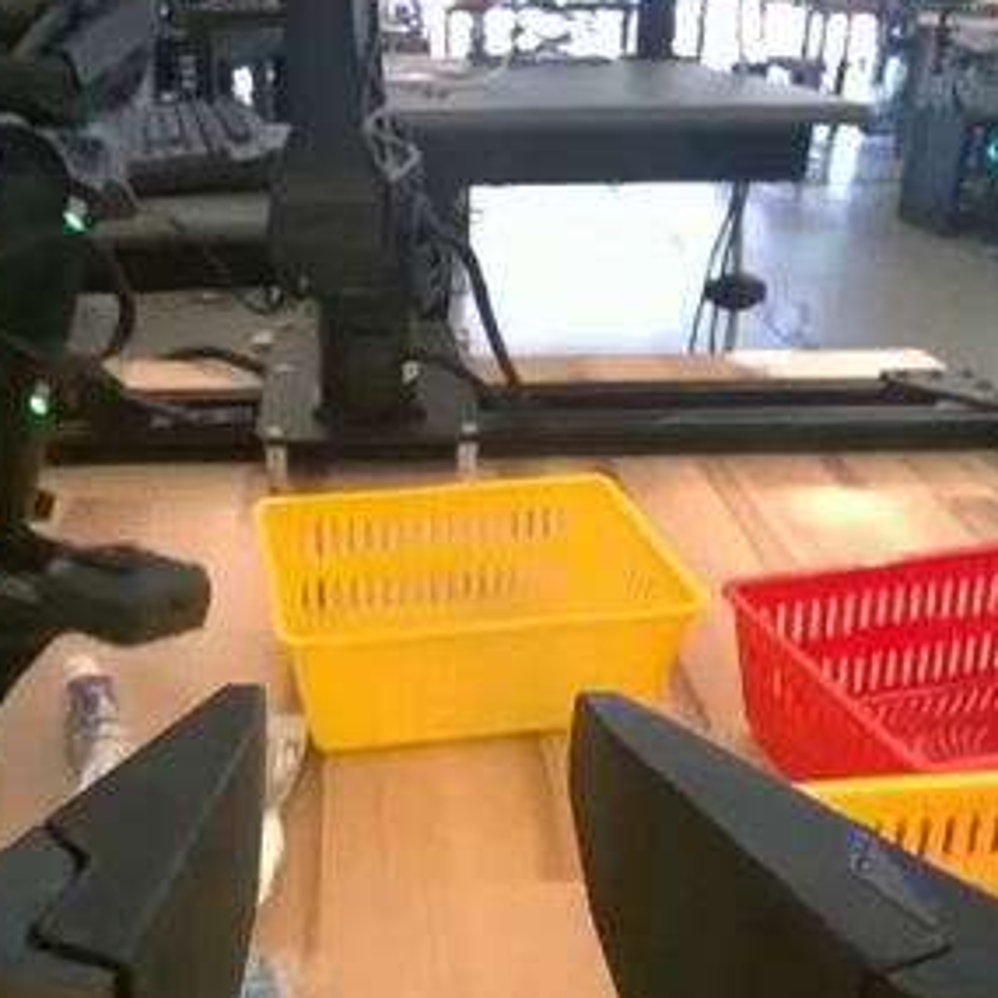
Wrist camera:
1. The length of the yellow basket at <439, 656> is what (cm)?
16.8
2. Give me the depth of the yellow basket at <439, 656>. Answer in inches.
15.7
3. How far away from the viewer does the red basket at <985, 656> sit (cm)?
43.4
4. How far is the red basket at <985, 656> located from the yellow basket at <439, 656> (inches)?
8.5
